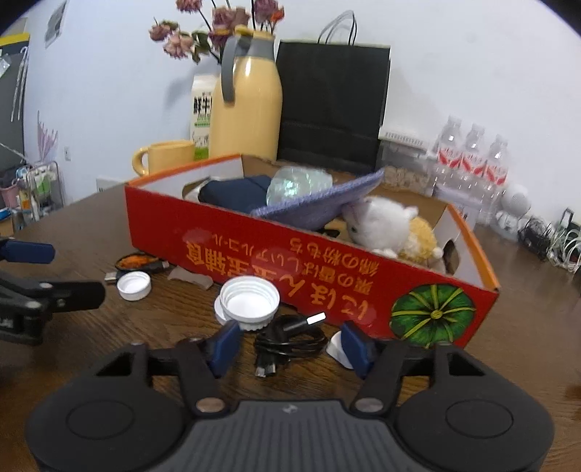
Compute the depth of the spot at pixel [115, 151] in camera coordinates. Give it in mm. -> 921 mm
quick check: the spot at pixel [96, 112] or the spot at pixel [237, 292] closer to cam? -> The spot at pixel [237, 292]
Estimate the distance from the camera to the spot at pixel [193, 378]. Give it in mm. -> 66 mm
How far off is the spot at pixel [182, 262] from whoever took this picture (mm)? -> 231 mm
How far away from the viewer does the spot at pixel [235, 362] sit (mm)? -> 164 mm
